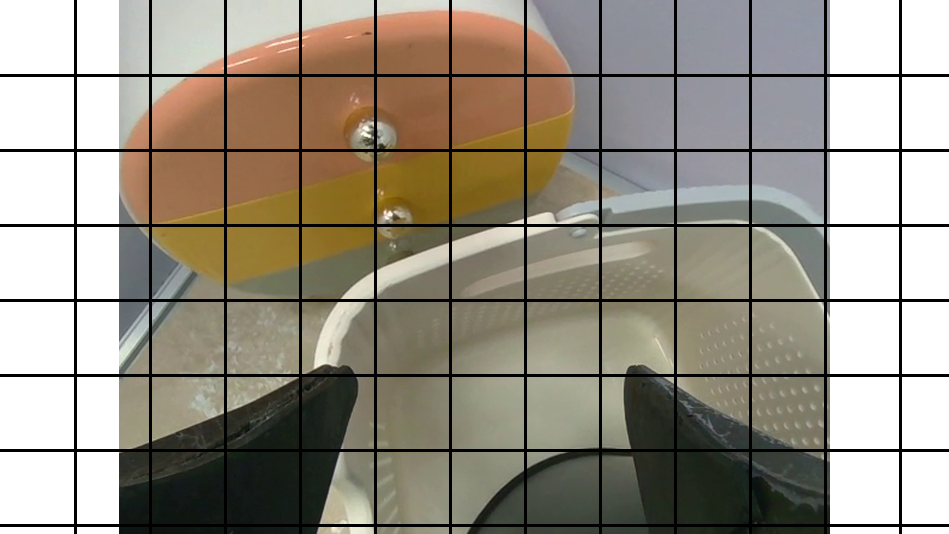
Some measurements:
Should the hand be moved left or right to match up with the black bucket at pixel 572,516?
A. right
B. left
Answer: A
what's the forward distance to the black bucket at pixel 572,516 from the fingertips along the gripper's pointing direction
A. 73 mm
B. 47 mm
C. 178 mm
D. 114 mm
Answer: B
